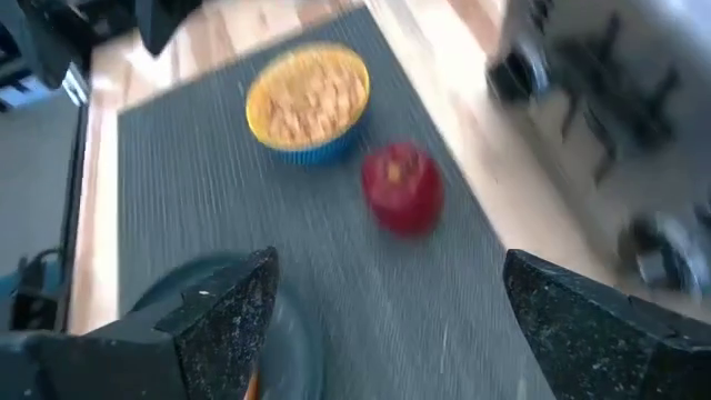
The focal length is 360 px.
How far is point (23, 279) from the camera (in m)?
0.346
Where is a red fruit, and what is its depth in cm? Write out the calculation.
Pixel: (403, 192)
Edge pixels: (365, 199), (440, 180)
Apparent size = sqrt((440 - 365)^2 + (199 - 180)^2) = 77 px
Physical size: about 5.6 cm
Distance = focal length * physical size / apparent size = 360 * 5.6 / 77 = 26.2 cm
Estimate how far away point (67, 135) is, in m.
0.502
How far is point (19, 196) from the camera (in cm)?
46.8
